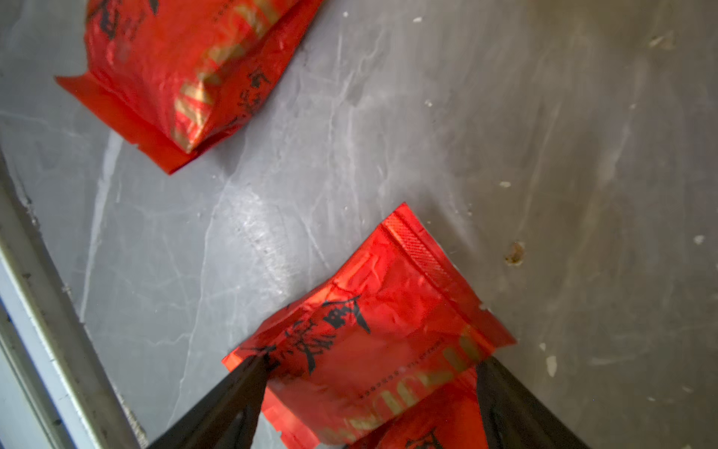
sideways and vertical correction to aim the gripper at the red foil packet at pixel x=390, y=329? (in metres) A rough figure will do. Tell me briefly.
Shift 0.01 m right and 0.02 m up.
